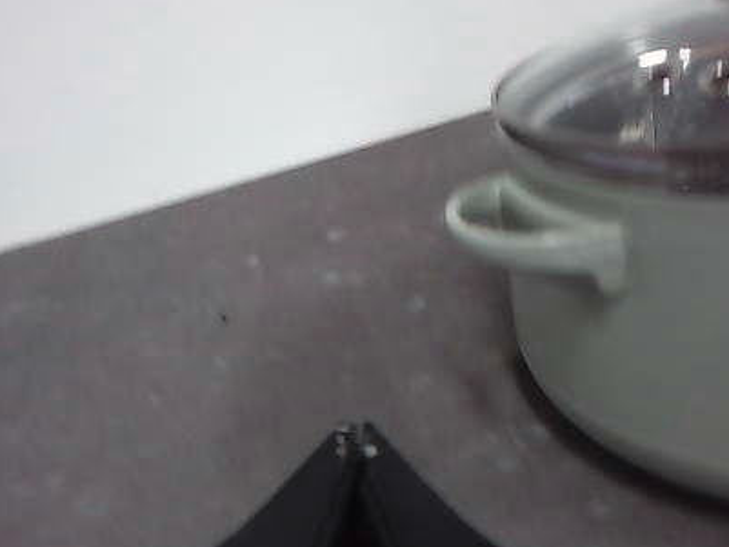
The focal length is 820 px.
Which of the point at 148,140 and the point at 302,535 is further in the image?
the point at 148,140

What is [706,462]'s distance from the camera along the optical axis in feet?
0.923

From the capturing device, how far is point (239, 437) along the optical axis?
416mm

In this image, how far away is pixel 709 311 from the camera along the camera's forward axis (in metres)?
0.251

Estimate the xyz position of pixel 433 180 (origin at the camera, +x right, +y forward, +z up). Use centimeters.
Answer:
(5.6, 67.6, 7.6)

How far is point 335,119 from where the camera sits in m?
0.818

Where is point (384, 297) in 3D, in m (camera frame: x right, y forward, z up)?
(0.012, 0.515, -0.015)

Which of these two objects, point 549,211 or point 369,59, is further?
point 369,59

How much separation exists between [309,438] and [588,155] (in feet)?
0.675

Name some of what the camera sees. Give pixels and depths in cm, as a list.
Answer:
- steamer (724, 340): 25.3 cm

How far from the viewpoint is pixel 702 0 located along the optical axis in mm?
403

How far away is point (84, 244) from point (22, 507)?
36.8 centimetres

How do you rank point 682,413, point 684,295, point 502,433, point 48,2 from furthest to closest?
point 48,2, point 502,433, point 682,413, point 684,295

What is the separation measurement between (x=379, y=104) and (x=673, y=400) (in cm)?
59.1

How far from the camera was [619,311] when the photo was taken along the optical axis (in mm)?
274

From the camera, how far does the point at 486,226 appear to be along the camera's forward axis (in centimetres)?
32.2

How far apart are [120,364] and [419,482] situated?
1.435ft

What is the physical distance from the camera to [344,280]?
54.9 cm
